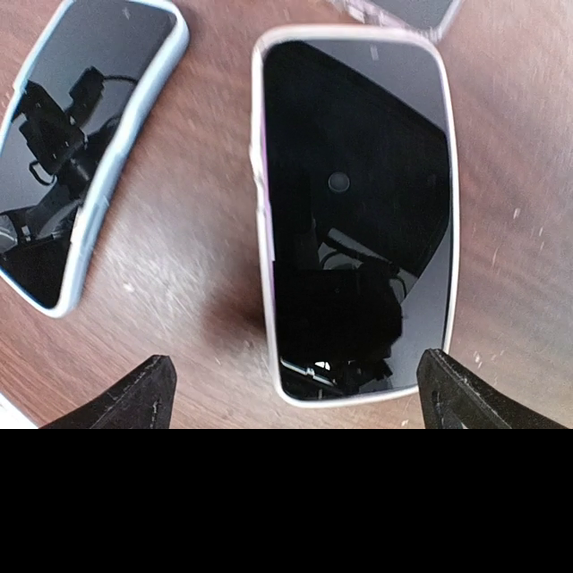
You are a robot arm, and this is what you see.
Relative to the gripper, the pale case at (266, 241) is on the left.
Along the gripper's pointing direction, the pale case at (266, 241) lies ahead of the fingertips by 0.039 meters.
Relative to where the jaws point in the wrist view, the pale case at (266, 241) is 0.030 meters up.
